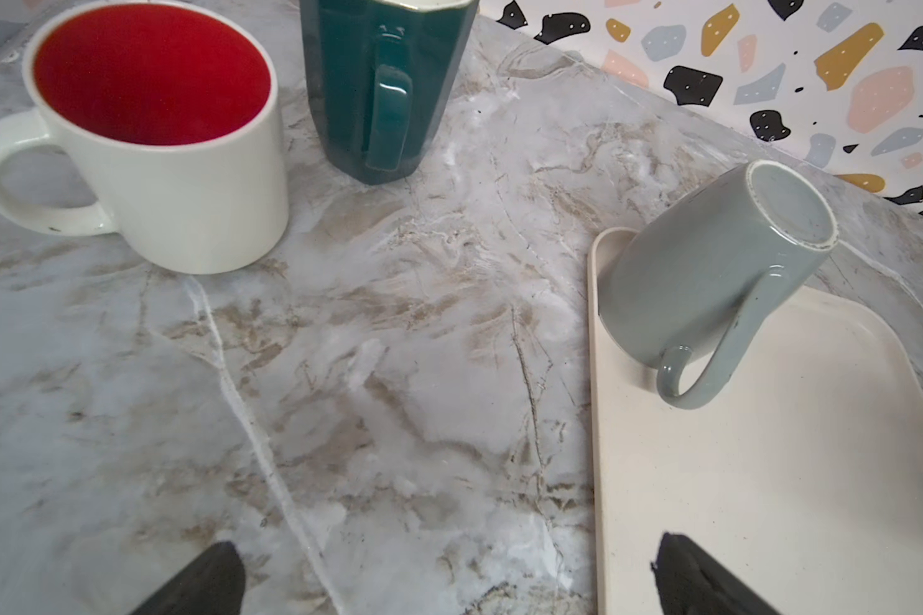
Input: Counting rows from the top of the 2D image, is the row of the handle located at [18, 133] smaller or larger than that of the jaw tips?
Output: Smaller.
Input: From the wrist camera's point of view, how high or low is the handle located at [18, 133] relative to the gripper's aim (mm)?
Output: 78mm up.
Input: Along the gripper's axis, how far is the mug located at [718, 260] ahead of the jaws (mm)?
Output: 129mm.
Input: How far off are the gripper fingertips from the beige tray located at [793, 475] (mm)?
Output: 266mm.
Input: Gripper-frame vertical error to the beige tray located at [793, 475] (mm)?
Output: 105mm down.
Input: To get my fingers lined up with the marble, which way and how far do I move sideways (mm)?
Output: 58mm to the left.
